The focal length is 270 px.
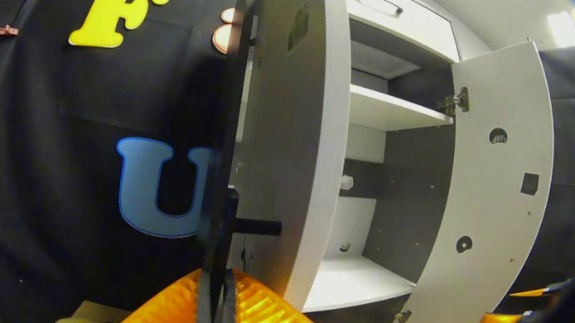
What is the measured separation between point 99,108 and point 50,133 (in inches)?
2.23

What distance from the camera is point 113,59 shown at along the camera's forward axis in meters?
0.183

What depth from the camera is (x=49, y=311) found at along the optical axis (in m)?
0.154

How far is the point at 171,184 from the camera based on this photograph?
206mm

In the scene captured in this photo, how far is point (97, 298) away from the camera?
7.02 inches

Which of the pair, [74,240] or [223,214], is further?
[74,240]

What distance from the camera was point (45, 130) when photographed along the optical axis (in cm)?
16.0

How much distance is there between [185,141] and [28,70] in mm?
188

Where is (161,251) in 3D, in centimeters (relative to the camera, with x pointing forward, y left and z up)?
(20.4, 10.6, -9.3)

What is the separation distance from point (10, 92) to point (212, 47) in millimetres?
219

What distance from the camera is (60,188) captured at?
16.8 centimetres

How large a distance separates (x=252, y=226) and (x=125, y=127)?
0.156 meters

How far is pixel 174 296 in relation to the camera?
90mm

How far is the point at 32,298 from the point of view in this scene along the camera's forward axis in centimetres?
14.7

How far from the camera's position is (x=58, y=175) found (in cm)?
16.7

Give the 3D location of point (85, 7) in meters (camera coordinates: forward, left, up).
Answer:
(0.166, 0.191, 0.181)

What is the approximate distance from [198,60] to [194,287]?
20.5 cm

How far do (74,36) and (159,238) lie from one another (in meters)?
0.237

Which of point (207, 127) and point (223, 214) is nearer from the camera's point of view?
point (223, 214)

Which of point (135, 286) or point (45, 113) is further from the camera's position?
point (135, 286)

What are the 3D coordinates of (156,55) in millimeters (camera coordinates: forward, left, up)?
(198, 112, 110)
